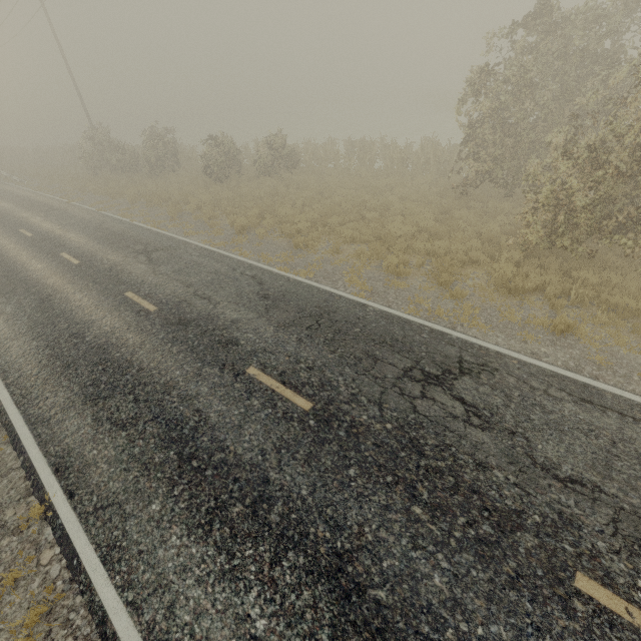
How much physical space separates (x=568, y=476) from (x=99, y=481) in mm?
7233

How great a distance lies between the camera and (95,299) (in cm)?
988

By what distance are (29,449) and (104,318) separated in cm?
397

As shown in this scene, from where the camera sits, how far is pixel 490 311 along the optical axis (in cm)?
820

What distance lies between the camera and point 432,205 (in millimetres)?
13453

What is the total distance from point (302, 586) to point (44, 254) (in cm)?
1574

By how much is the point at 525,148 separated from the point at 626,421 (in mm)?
11397

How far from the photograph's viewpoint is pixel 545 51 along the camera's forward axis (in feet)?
37.0

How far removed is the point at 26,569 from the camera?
451 centimetres

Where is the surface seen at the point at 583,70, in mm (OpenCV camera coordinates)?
(9241, -8784, 11266)

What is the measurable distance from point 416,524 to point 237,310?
6.42 meters

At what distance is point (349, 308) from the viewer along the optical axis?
8.50 meters

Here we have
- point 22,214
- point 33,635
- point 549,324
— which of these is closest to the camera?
point 33,635

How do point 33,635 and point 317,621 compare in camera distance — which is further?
point 33,635

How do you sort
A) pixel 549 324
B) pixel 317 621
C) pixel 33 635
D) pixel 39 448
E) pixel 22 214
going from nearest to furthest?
pixel 317 621, pixel 33 635, pixel 39 448, pixel 549 324, pixel 22 214

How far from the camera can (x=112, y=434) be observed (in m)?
5.94

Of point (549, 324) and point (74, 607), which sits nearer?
point (74, 607)

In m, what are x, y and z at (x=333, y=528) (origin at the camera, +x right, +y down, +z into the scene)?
(0.17, 2.82, 4.34)

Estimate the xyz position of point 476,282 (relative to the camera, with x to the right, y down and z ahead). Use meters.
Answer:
(4.54, -1.09, 9.34)

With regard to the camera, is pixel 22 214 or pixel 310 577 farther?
pixel 22 214

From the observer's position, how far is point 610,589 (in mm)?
3605

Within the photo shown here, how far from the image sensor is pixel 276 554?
418cm

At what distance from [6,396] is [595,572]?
35.2ft
